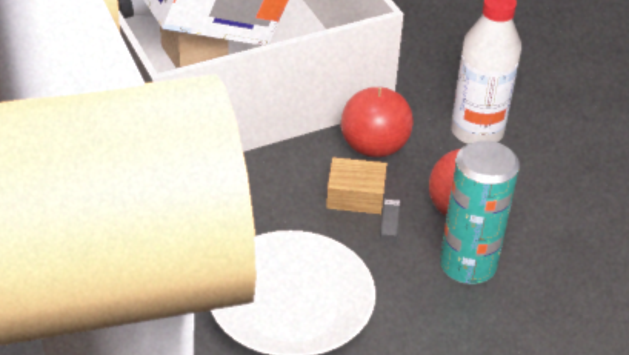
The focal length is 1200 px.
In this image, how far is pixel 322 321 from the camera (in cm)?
104.5

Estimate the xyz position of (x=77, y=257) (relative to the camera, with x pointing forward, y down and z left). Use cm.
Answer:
(42.4, 2.8, 8.4)

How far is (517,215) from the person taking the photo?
1156mm

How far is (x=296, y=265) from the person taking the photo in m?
1.09

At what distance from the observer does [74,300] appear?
1.419 ft

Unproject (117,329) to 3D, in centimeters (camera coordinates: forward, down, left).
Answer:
(48.2, 6.2, 8.0)

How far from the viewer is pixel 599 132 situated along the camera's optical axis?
1.25 meters

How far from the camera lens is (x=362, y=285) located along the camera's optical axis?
3.471ft

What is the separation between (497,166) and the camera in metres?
1.01

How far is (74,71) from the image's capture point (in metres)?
0.52

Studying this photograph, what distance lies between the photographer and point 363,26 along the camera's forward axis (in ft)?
3.85

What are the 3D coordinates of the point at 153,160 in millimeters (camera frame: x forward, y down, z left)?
(432, -6, 58)
